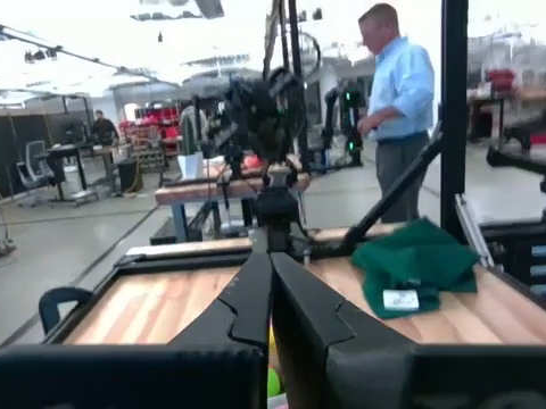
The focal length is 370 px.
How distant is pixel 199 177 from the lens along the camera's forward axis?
197.6 cm

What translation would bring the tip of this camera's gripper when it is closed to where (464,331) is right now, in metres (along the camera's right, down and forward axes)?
(0.253, 0.149, 0.399)

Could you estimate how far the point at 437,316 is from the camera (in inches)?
21.63

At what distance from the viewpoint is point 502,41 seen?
4.547 m

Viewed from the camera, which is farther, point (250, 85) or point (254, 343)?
point (250, 85)

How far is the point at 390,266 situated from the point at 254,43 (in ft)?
15.937

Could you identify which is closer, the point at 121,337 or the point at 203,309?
the point at 121,337

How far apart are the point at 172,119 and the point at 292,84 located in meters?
4.859

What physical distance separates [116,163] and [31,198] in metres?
1.413

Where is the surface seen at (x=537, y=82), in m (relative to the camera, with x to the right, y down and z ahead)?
(3.017, -1.400, 4.473)

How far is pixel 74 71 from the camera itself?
4708mm

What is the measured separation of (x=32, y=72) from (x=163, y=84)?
5.619 ft

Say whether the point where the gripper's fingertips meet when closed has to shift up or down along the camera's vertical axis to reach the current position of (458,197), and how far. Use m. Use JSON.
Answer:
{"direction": "up", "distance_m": 0.034}

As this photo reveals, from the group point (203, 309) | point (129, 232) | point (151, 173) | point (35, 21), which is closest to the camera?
point (203, 309)

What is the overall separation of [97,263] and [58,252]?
687 millimetres

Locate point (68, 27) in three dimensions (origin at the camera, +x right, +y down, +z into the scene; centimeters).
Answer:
(-262.6, -227.5, 451.1)

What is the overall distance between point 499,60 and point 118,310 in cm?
529.4

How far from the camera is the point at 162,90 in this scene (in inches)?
195.93

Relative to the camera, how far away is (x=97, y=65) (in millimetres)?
4739

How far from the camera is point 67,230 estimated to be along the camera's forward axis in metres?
4.239

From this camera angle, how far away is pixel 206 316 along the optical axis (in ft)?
0.216

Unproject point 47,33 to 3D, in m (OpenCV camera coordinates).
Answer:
(-2.894, -2.195, 4.470)

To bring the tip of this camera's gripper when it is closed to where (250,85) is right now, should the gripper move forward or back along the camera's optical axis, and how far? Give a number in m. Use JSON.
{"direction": "forward", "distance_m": 0.533}

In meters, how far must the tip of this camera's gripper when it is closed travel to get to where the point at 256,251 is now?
0.695

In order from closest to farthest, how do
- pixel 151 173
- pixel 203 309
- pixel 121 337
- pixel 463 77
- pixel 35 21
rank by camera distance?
pixel 121 337 < pixel 203 309 < pixel 463 77 < pixel 35 21 < pixel 151 173

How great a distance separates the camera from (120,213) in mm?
4814

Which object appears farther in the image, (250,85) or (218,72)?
(218,72)
